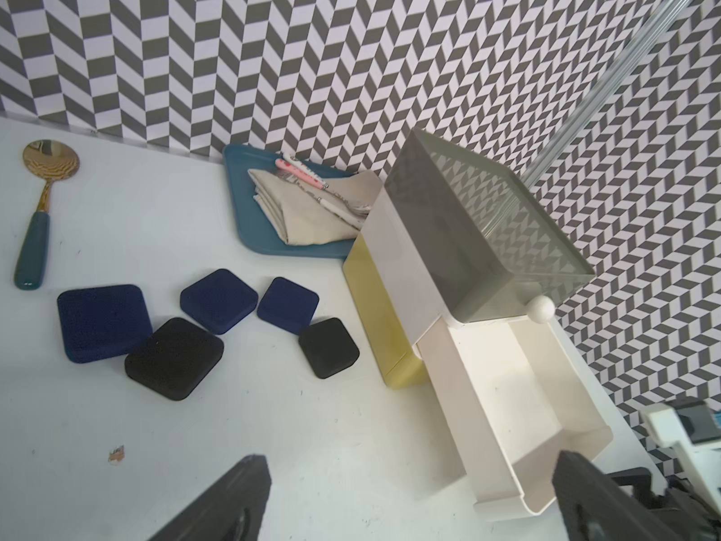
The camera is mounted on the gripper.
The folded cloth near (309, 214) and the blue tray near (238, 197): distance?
4.1 inches.
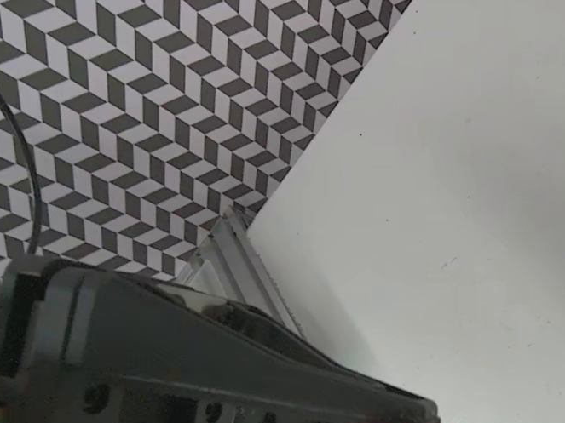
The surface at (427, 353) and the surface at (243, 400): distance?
13.6 inches.
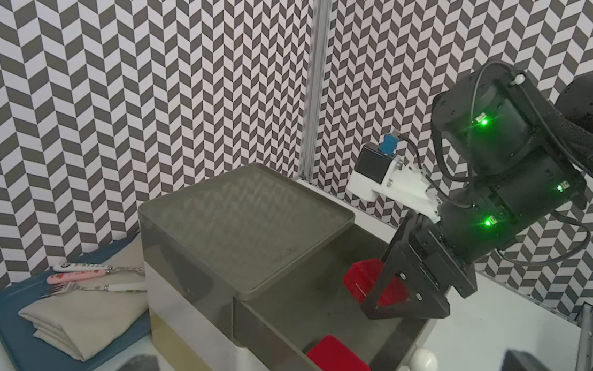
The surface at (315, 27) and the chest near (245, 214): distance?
22.1 inches.
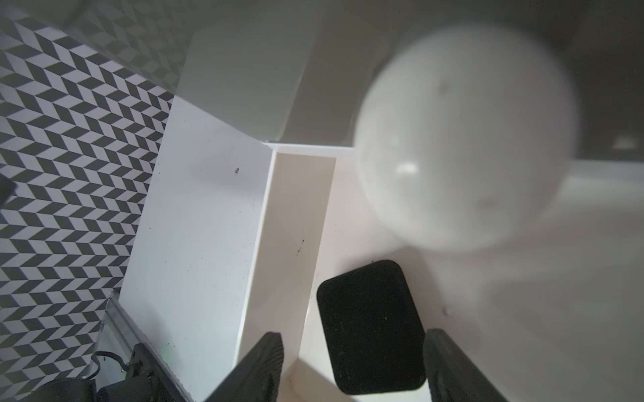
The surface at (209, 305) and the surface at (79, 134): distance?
16.7 inches.
